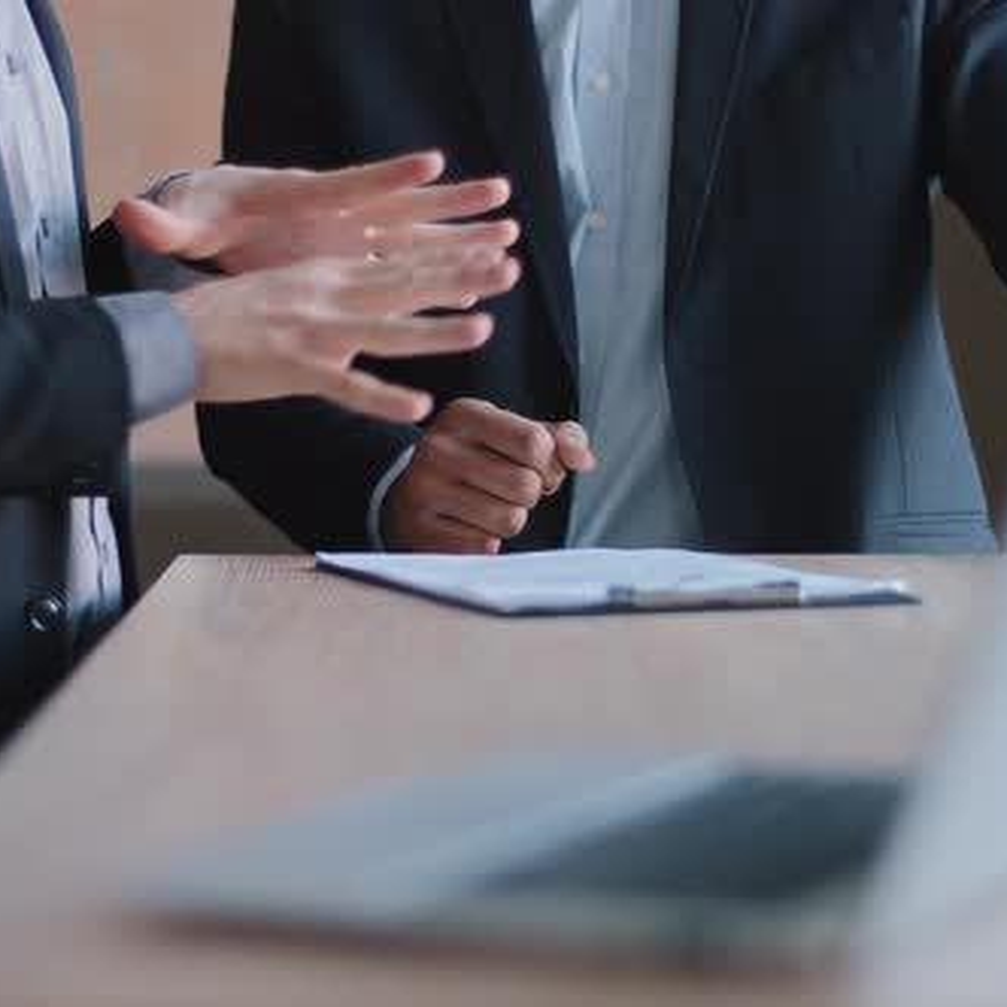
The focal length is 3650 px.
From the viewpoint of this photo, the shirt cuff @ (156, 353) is 1760 millimetres away.
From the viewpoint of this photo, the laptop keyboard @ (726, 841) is 1244 millimetres away.
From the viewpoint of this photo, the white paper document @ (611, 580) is 1907 millimetres away.
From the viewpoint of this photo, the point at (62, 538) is 1926 millimetres away.
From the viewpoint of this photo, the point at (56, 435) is 1762 millimetres away.
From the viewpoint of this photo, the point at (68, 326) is 1767 millimetres away.
